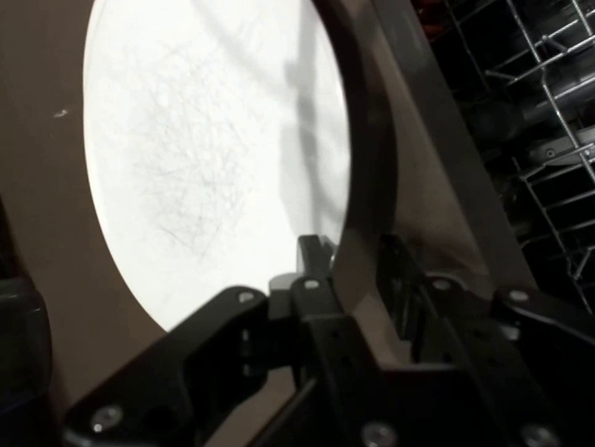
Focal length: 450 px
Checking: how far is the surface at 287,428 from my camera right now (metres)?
0.081
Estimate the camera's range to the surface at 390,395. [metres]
0.079
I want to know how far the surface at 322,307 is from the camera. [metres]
0.118
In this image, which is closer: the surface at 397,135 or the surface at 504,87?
surface at 397,135
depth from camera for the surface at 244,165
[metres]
0.226
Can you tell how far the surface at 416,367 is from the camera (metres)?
0.100
